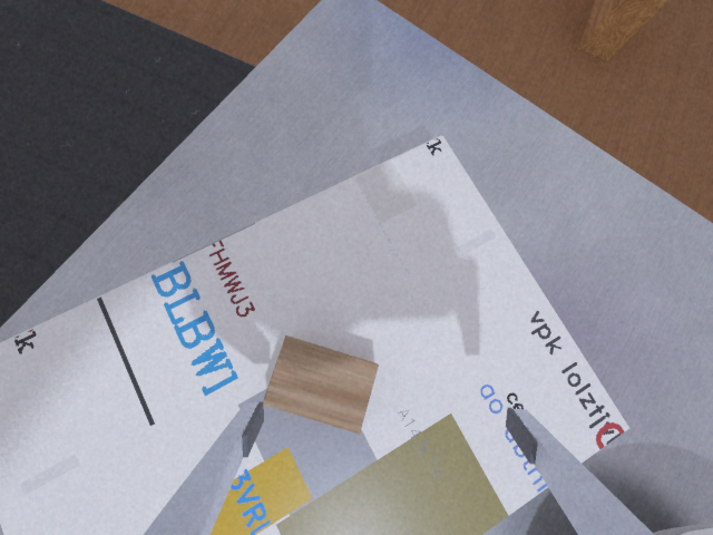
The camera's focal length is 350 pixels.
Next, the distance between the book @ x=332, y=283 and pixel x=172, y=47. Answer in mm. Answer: roughly 184 mm
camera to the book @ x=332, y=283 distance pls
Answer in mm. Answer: roughly 157 mm
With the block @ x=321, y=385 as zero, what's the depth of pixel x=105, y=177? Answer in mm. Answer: roughly 59 mm
